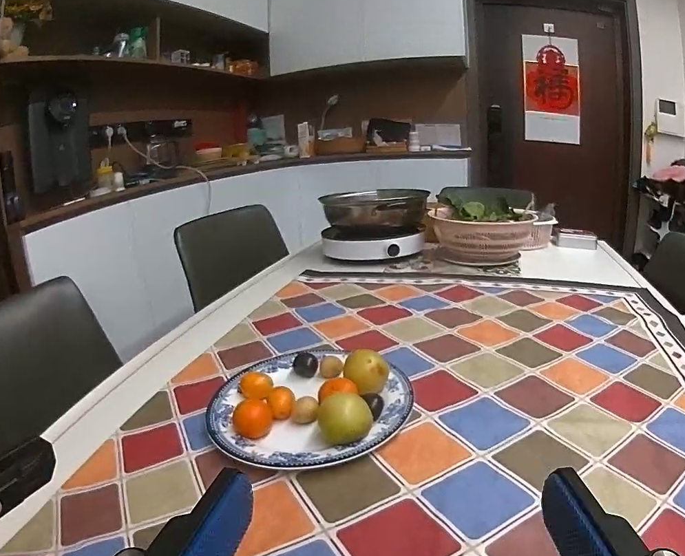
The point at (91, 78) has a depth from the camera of 129.5 centimetres.
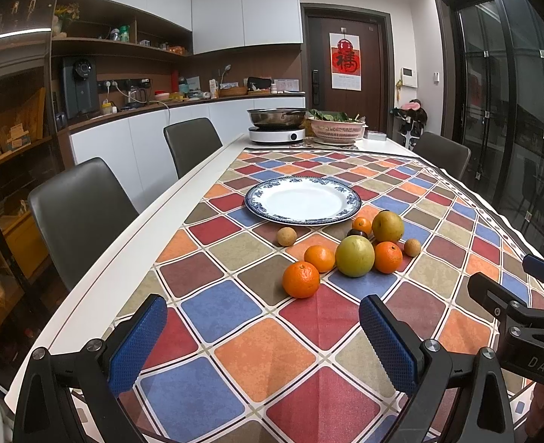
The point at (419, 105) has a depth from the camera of 179.3 centimetres.
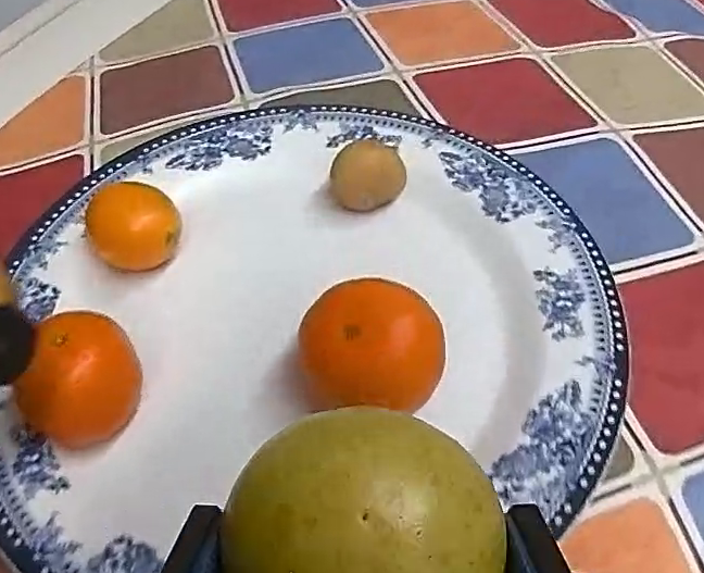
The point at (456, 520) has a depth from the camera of 9.0 centimetres.
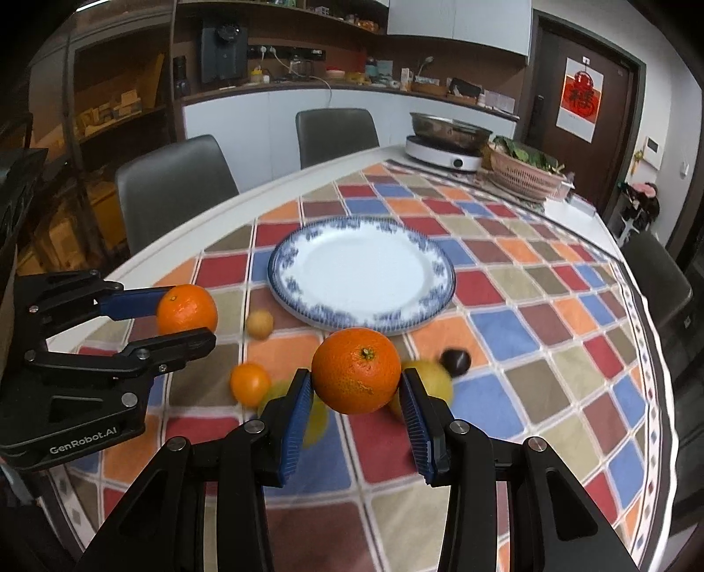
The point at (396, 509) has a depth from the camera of 14.3 centimetres.
